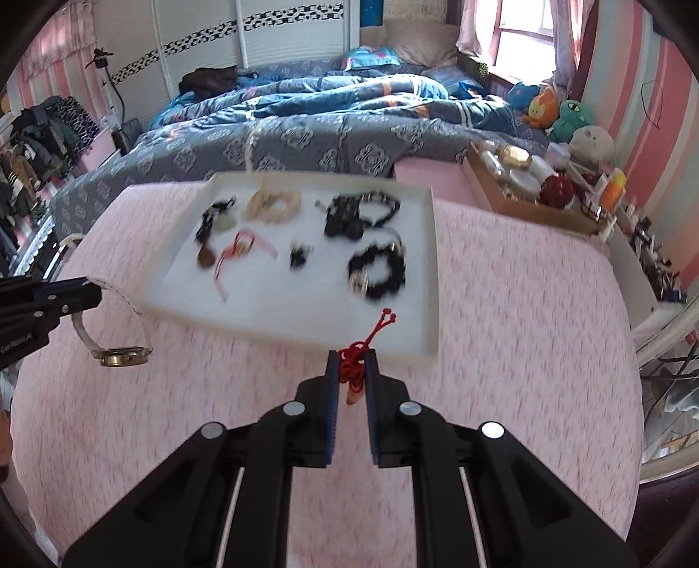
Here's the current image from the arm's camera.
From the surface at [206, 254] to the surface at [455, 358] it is 30.5 centimeters.
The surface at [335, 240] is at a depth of 31.7 centimeters.
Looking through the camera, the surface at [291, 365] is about 23.4 centimeters away.
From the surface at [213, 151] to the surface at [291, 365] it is 65.8 centimeters.
